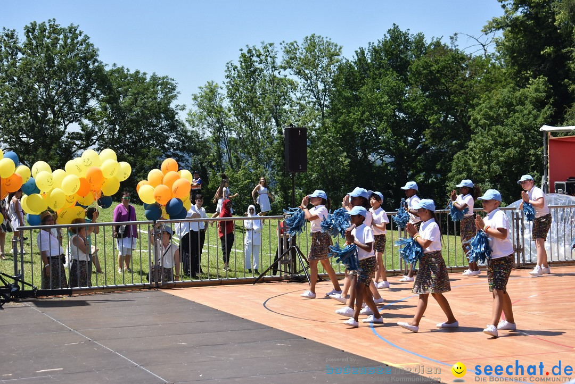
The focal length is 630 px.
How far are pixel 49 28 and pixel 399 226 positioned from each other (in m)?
46.6

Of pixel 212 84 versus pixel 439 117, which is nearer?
pixel 439 117

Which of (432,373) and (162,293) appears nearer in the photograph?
(432,373)

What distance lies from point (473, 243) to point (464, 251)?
6.93 meters

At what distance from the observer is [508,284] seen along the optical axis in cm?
1202

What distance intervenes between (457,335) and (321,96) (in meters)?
51.6

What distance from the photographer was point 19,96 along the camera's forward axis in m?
49.8

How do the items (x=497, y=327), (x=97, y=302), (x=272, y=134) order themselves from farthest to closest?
(x=272, y=134) > (x=97, y=302) > (x=497, y=327)

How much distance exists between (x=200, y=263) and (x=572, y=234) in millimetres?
8852

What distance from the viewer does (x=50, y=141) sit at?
49.7 metres

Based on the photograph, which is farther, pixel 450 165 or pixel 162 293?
pixel 450 165

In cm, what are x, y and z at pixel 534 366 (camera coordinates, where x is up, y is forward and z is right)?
(-173, 627, 245)

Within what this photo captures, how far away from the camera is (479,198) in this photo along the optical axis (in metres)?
8.70

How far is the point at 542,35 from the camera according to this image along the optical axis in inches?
1480

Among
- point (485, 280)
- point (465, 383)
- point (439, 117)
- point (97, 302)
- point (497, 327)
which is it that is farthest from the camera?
point (439, 117)

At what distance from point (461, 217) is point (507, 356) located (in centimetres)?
609

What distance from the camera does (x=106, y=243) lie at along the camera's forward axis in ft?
60.4

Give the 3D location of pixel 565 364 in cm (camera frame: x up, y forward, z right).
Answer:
(-172, 630, 278)

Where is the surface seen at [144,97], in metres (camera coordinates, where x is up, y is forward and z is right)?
(8.27, 55.19, -12.51)

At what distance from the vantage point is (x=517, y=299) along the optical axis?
10406mm

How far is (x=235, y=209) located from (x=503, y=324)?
48.1 m

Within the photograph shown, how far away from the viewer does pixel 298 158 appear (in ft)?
43.3

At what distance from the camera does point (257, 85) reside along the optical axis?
57125 mm
